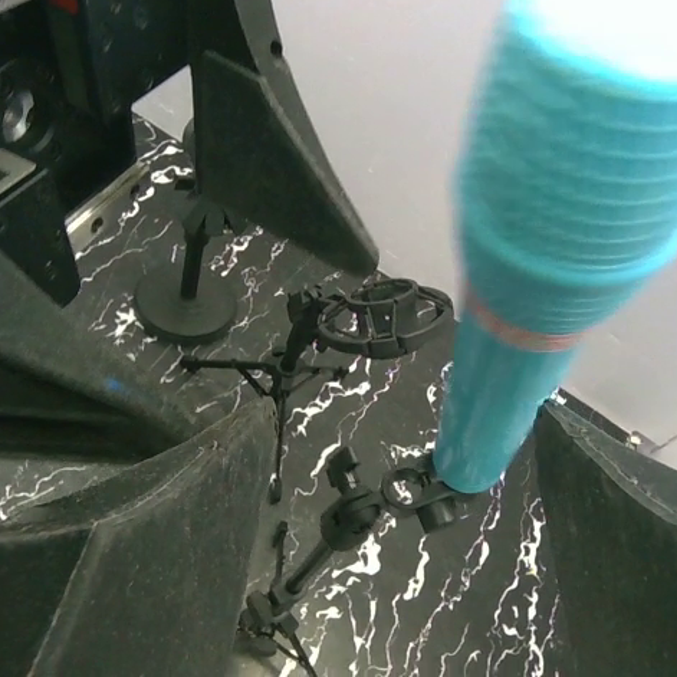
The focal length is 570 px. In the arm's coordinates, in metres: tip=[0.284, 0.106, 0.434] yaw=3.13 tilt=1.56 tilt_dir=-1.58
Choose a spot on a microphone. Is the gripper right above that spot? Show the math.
Microphone: pixel (617, 94)
Spot straight below the gripper: (403, 412)
Offset right in the image ≈ -0.005 m (measured in the arm's xy plane; from this camera angle, the point appears right of the landing spot)
Offset up in the image ≈ -0.003 m
Image right, in the arm's axes = (cos(yaw), sin(yaw)) = (cos(3.13), sin(3.13)) = (-1.000, 0.012)
Image up, in the arm's axes = (-sin(yaw), cos(yaw)) = (-0.012, -1.000)
Move = offset right × image right + offset up × image up = -0.005 × (-1.000, 0.012) + (-0.003) × (-0.012, -1.000) = (0.005, 0.003) m
Target = tip + move = (0.284, 0.106) + (0.005, 0.003) = (0.289, 0.109) m
Distance to move = √(0.005² + 0.003²) = 0.006 m
Lined up (within 0.02 m)? 0.006 < 0.02, so yes
